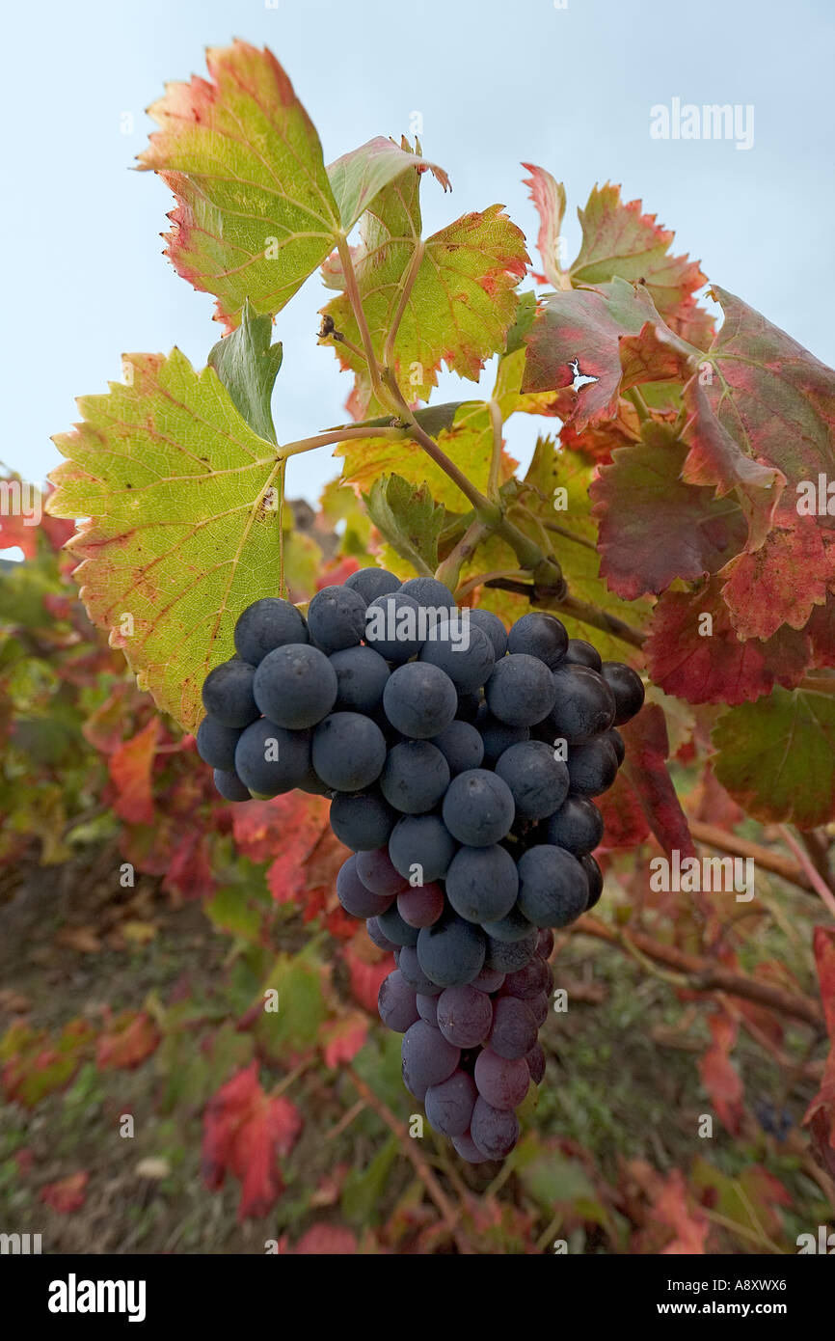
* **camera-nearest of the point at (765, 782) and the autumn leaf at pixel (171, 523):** the autumn leaf at pixel (171, 523)
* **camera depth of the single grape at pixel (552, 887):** 16.3 centimeters
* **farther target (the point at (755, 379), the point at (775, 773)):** the point at (775, 773)
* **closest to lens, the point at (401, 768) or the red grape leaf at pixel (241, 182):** the point at (401, 768)
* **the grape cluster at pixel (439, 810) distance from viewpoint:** 17.1 centimeters
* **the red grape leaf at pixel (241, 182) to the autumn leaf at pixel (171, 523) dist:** 7.4 centimeters
